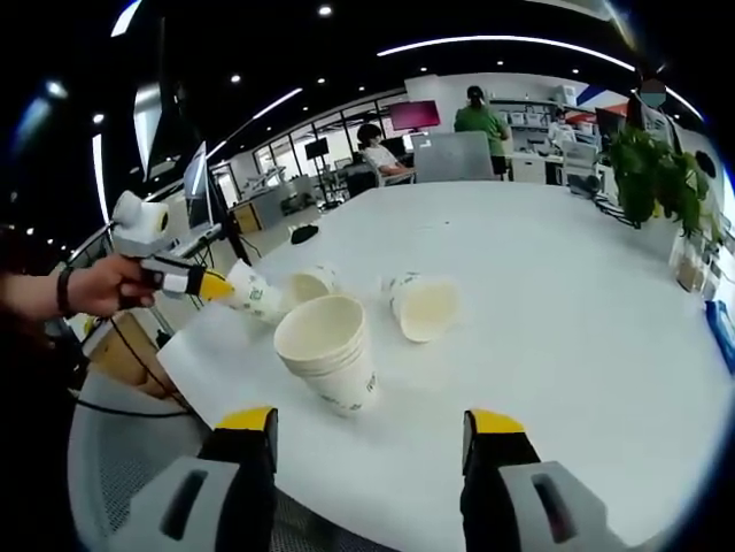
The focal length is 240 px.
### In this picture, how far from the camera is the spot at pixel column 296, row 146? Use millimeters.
4603 mm from the camera.

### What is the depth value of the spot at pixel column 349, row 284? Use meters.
That's 0.422 m.

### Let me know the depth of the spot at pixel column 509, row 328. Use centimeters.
I'd say 25.3 cm.

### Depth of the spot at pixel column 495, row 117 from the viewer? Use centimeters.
About 153.3 cm from the camera.

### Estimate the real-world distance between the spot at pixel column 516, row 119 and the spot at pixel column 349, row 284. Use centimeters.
484.6 cm

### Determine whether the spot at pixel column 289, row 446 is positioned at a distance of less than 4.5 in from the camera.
no

